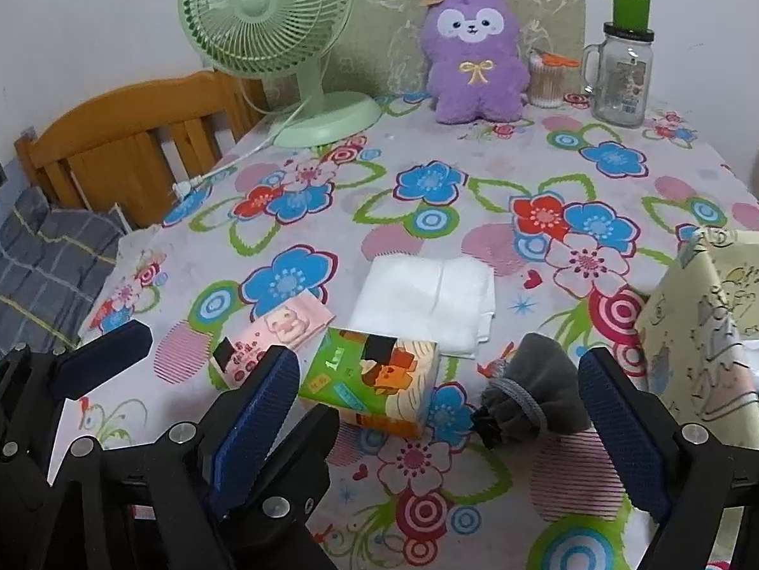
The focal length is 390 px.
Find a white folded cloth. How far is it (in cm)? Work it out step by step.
Location: (428, 299)
Opposite edges: (364, 281), (494, 315)
Apparent size = √((494 - 364)² + (315 - 281)²) = 134 px
Physical size ≈ 9.1 cm
Distance from the camera = focal length × physical size / apparent size = 390 × 9.1 / 134 = 26.5 cm
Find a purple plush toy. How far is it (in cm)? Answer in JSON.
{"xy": [472, 57], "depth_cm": 46.7}
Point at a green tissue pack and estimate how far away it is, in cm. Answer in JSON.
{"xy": [370, 376], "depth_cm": 20.5}
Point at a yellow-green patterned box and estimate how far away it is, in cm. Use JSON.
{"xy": [721, 312], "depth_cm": 13.1}
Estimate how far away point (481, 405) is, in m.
0.214
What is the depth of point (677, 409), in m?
0.153
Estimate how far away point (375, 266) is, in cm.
27.9
